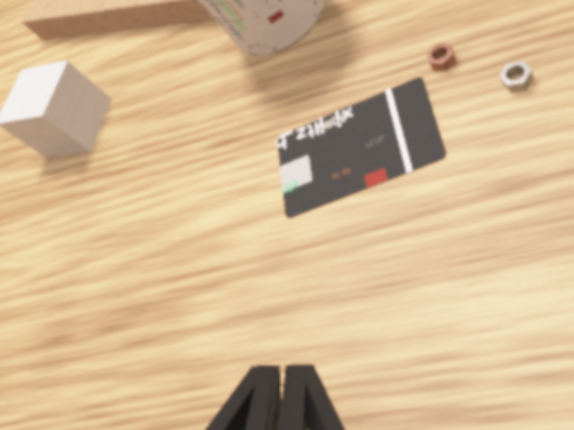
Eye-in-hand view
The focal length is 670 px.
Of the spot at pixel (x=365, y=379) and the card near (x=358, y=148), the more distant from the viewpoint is the card near (x=358, y=148).
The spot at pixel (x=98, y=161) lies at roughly 431 millimeters from the camera.
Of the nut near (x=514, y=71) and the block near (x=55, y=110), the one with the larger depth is the block.
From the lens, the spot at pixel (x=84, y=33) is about 511 millimeters away.
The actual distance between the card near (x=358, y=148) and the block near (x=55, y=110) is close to 201 millimeters.
